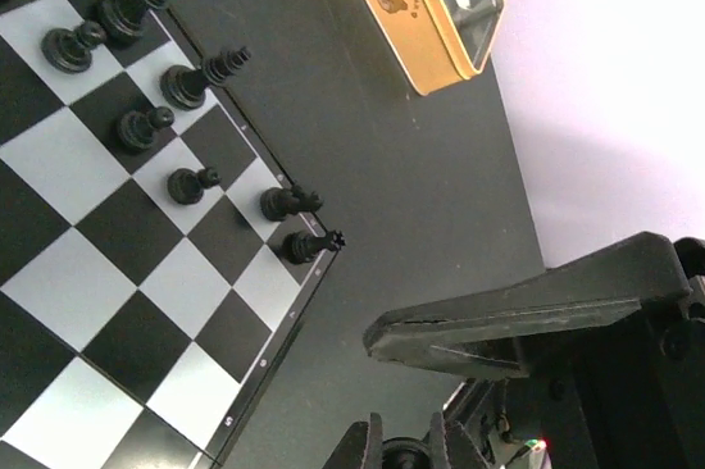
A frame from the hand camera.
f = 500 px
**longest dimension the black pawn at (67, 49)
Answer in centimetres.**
Roughly 2.3 centimetres.

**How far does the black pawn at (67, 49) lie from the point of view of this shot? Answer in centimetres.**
Roughly 17.6 centimetres.

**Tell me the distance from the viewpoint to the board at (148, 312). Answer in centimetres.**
Roughly 19.5 centimetres.

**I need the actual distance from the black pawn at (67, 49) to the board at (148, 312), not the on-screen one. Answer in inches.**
Roughly 3.9 inches.

